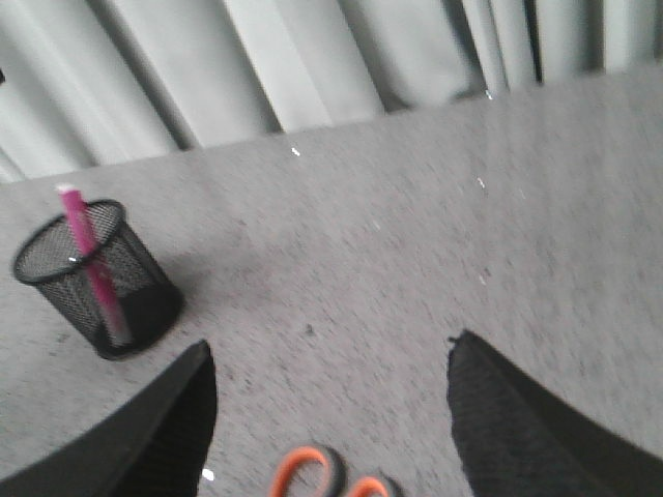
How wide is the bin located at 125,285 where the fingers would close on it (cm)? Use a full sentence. The true width of the bin located at 125,285 is 8.1 cm.
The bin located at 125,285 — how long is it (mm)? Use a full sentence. Physically, the bin located at 125,285 is about 127 mm in length.
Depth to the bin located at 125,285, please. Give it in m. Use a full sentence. Seen from the camera, the bin located at 125,285 lies at a depth of 0.402 m.
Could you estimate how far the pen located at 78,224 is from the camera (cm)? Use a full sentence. Looking through the camera, the pen located at 78,224 is about 38.7 cm away.
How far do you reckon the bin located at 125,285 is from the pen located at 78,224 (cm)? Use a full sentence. Measured point to point, the bin located at 125,285 and the pen located at 78,224 are 5.8 cm apart.
